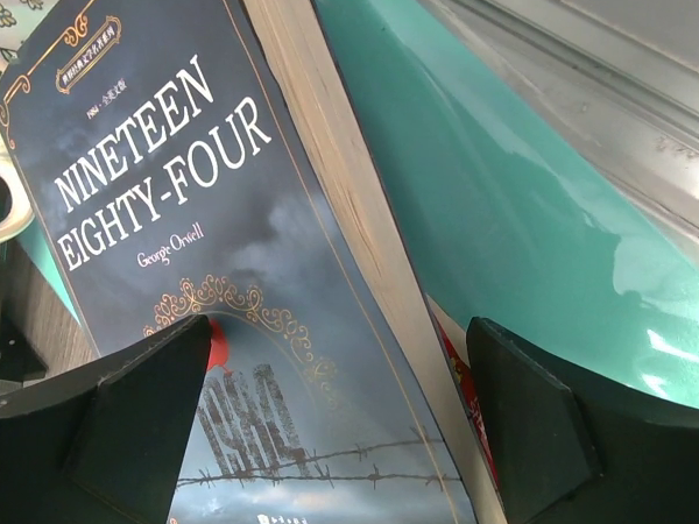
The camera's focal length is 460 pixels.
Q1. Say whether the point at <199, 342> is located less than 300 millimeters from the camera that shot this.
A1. yes

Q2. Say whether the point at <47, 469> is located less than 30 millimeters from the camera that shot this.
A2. no

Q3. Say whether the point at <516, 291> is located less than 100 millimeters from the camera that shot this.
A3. no

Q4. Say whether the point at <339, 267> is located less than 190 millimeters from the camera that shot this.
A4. yes

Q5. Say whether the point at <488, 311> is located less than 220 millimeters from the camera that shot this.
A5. yes

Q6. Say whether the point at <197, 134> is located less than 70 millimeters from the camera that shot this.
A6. no

